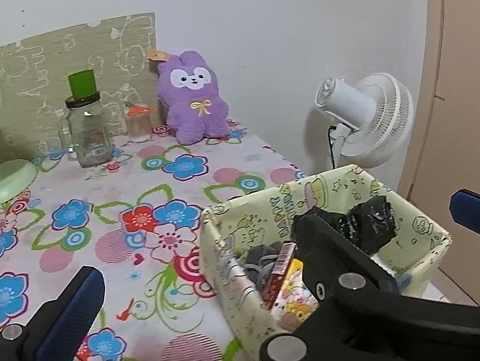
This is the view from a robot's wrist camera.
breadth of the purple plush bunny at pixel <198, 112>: 11.8 cm
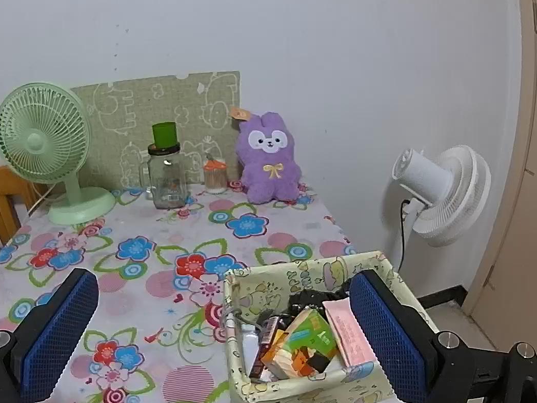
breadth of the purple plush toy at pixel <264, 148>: 11.7 cm
